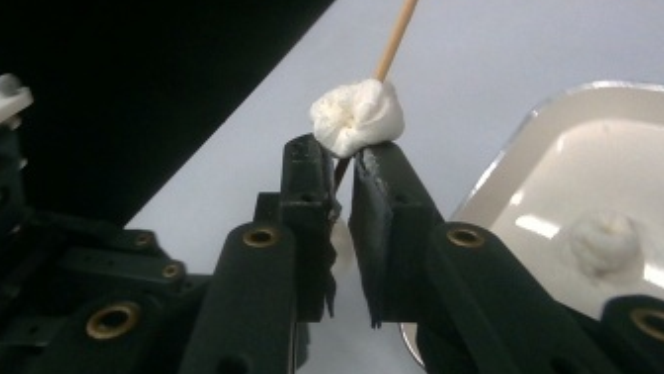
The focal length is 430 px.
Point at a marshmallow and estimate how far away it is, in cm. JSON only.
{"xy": [356, 113], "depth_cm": 10.1}
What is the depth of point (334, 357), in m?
0.210
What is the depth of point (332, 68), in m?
0.395
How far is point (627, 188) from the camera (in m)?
0.177
